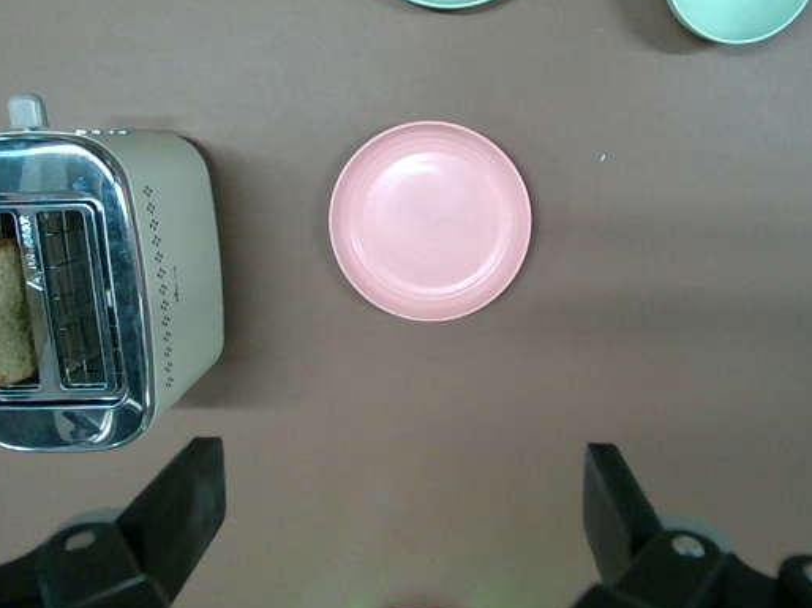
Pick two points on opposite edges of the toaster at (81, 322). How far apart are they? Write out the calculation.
Physical size ≈ 24.9 cm
Endpoints: (67, 133), (92, 449)
Size in pixels = √((92 - 67)² + (449 - 133)²) = 317 px
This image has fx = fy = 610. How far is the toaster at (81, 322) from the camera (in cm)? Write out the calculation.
Distance from the camera = focal length × physical size / size in pixels = 610 × 24.9 / 317 = 47.9 cm
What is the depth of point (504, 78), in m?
0.60
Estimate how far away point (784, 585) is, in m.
0.10
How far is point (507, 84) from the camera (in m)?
0.60
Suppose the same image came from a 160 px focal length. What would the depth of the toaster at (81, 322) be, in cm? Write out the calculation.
Distance from the camera = focal length × physical size / size in pixels = 160 × 24.9 / 317 = 12.6 cm
